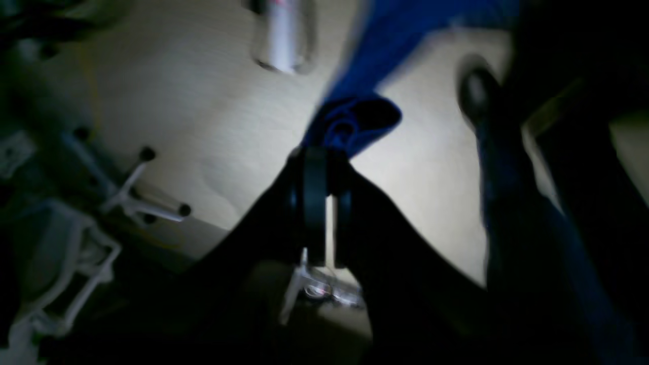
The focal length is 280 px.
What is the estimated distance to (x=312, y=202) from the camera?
0.091m

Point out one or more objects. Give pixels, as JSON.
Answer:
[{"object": "t-shirt", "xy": [355, 119]}]
